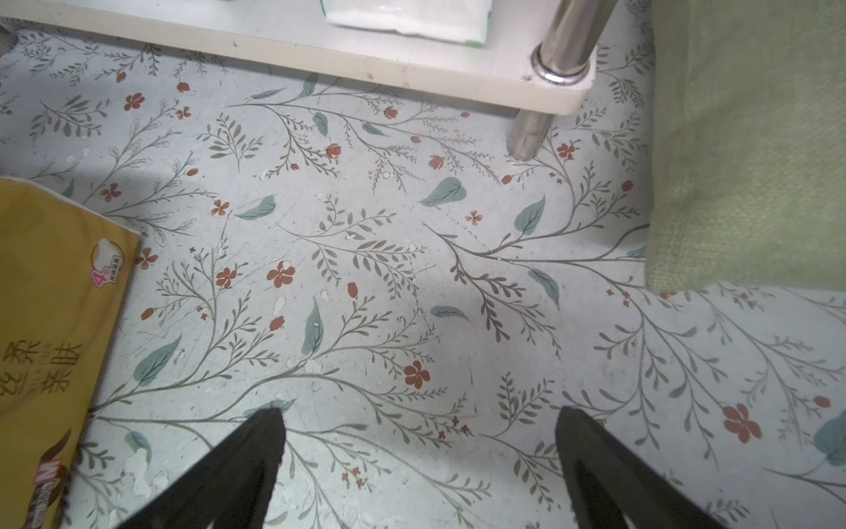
Input: how far are the fingertips from the floral table cover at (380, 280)?
Output: 11cm
Input: Need to know: does aligning with the pillow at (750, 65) require a leftward move of the jaws? (yes/no)
Output: no
Input: How far forward is the pillow, measured from the fingertips along where the gripper points?
Output: 9cm
Input: Tell me whether the hand should shift up or down, as the wrist camera sees it, to point at the pillow.
Output: up
